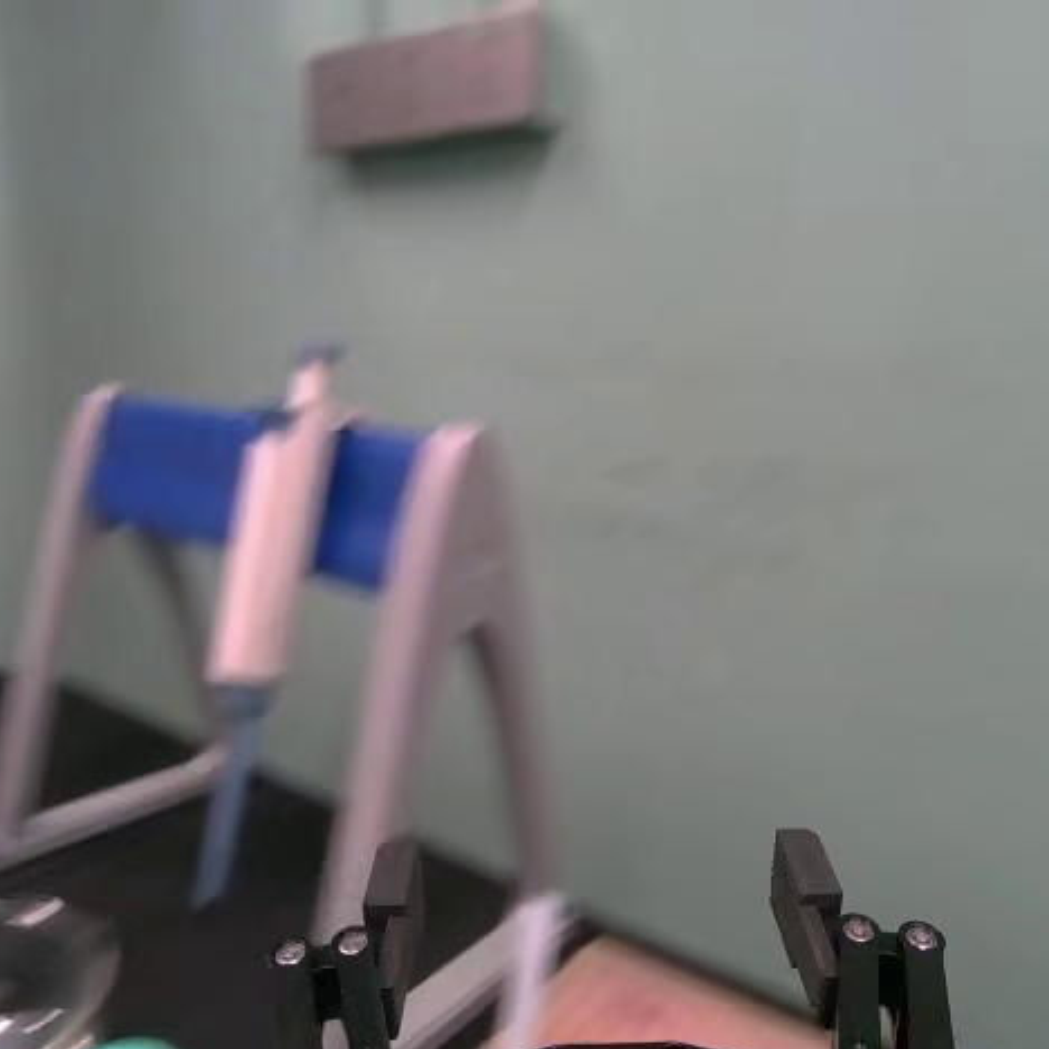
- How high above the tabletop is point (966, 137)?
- 44.8 cm.
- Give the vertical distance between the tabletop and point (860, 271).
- 36.4 cm.
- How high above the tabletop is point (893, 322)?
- 33.0 cm.
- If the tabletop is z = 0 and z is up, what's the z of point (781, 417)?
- 25.8 cm.
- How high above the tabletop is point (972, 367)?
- 30.2 cm.
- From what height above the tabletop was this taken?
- 30.7 cm.
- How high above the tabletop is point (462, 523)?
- 23.6 cm.
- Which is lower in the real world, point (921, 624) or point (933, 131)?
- Point (921, 624).
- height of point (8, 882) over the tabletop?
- 0.0 cm.
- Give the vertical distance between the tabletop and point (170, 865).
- 0.0 cm.
